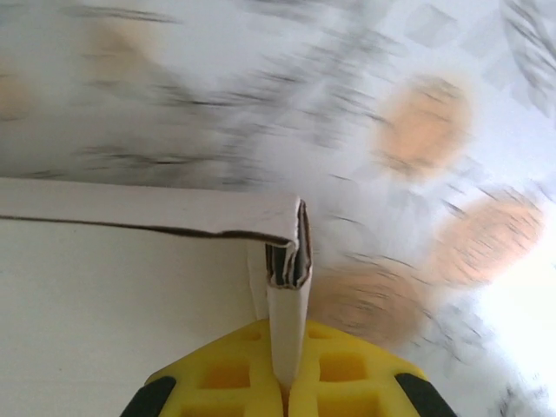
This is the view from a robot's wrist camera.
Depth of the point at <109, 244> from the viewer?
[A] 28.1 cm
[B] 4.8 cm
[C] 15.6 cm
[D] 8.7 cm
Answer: [D]
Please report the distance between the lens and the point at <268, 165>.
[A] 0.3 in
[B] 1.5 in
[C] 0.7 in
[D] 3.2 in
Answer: [D]
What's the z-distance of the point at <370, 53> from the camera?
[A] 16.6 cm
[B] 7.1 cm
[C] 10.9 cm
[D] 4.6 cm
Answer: [B]
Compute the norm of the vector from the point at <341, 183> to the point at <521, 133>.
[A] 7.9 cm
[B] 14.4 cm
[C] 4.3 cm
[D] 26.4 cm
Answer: [C]
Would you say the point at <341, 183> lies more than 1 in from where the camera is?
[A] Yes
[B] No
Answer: [A]
